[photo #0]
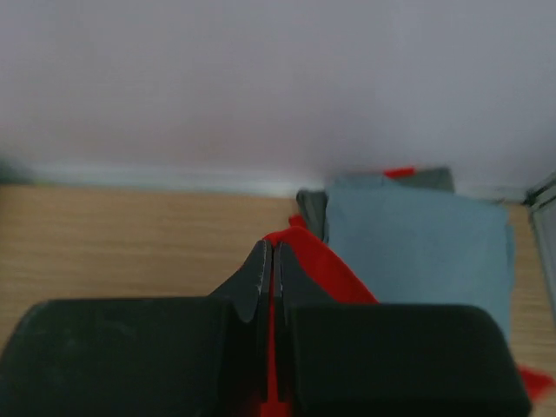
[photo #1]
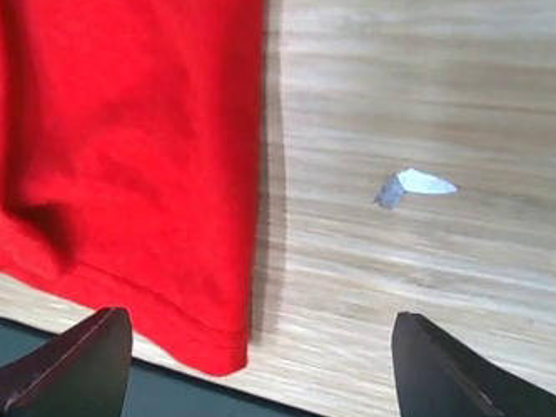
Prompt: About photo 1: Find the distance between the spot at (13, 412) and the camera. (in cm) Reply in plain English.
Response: Seen from the camera, the spot at (13, 412) lies at a depth of 8.4 cm.

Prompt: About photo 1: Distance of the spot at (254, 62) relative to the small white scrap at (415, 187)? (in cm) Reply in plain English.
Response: The estimated distance from the spot at (254, 62) to the small white scrap at (415, 187) is 6.0 cm.

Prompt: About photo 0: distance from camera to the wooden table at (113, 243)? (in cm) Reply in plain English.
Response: The camera's distance to the wooden table at (113, 243) comes out to 54.1 cm.

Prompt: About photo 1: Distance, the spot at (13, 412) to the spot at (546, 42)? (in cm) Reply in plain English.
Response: The segment joining the spot at (13, 412) and the spot at (546, 42) has a length of 14.3 cm.

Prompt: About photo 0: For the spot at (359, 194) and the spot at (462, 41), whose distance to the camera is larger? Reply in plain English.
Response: Comparing the spot at (359, 194) with the spot at (462, 41), the object at greater depth is the spot at (359, 194).

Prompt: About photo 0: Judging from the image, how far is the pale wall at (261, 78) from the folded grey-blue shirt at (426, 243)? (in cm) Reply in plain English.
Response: Straight-line distance, the pale wall at (261, 78) to the folded grey-blue shirt at (426, 243): 29.5 cm.

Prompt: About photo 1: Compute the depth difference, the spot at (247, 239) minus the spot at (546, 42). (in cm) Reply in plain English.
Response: The distance from the camera to the spot at (247, 239) minus the distance to the spot at (546, 42) comes out to 5.0 cm.

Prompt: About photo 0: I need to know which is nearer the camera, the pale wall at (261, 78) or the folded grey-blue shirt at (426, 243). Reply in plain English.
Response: In the depth comparison of the pale wall at (261, 78) and the folded grey-blue shirt at (426, 243), the closer one is the pale wall.

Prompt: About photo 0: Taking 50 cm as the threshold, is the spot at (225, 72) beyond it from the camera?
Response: No.

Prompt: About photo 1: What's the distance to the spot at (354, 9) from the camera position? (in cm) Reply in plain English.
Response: The estimated depth of the spot at (354, 9) from the camera is 18.0 cm.

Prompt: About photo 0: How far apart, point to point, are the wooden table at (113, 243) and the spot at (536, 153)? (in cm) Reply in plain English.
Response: distance from the wooden table at (113, 243) to the spot at (536, 153) is roughly 63.8 cm

